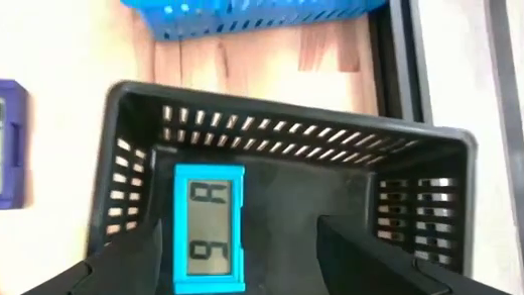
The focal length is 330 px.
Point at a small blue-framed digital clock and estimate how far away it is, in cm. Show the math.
Position in the image: (209, 183)
Opposite edges: (209, 165), (209, 293)
Apparent span = 293 − 165 = 128 px
Real span ≈ 6.2 cm
Depth = focal length × real span ÷ apparent span = 330 × 6.2 ÷ 128 = 16.0 cm
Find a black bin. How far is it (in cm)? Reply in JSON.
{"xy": [379, 171], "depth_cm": 18.3}
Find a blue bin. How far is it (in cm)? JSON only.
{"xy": [183, 19], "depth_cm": 15.0}
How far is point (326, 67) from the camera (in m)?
0.191
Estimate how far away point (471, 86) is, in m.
0.196
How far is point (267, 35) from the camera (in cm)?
18.8
